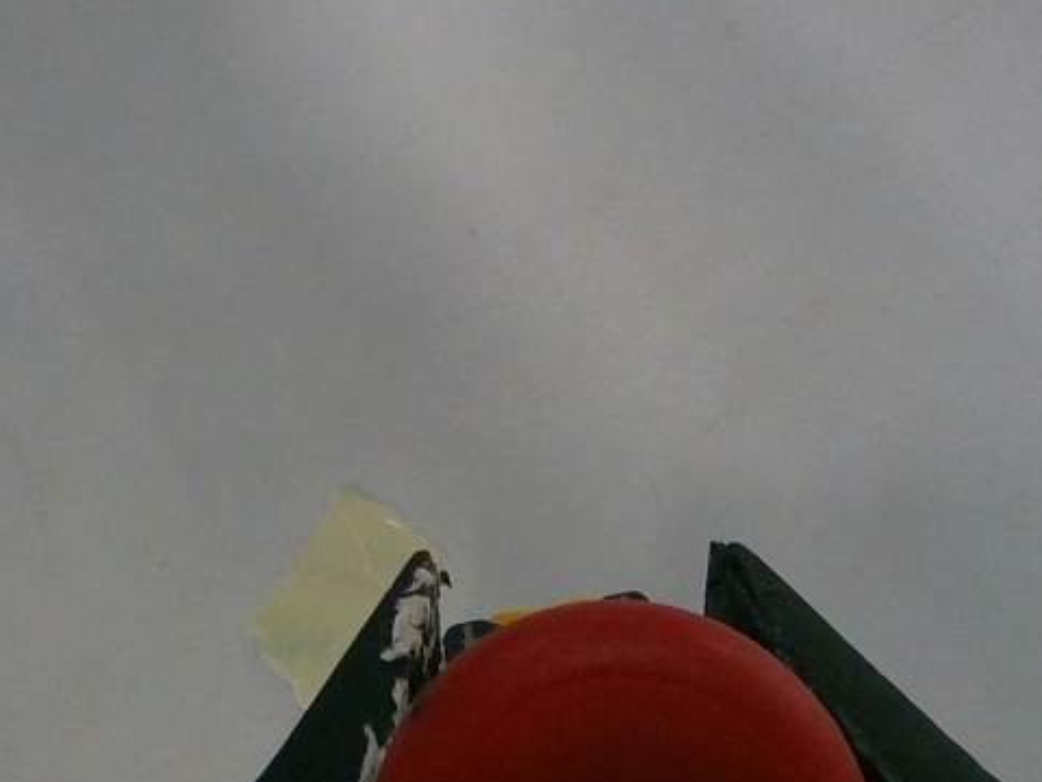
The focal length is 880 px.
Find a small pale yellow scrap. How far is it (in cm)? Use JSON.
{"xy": [359, 548], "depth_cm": 13.7}
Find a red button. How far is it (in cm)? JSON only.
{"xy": [608, 741], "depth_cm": 6.4}
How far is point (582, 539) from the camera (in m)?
0.135
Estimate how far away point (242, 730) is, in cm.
12.9
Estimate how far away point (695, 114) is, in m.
0.158
